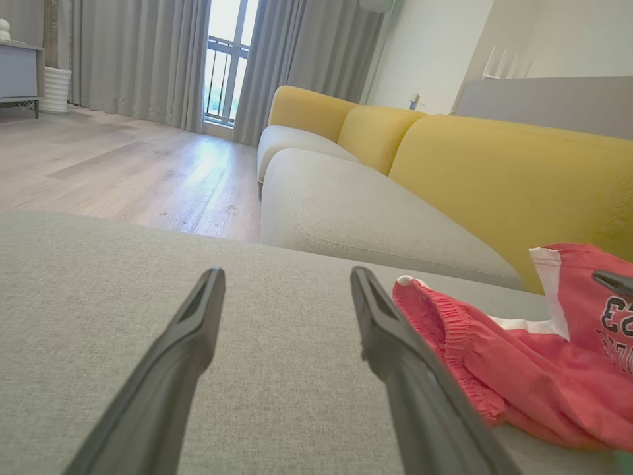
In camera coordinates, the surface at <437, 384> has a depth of 7cm.
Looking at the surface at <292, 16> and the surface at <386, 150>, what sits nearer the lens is the surface at <386, 150>.
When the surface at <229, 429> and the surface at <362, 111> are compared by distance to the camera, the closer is the surface at <229, 429>.
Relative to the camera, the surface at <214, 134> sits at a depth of 351cm.
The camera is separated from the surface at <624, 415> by 22cm.
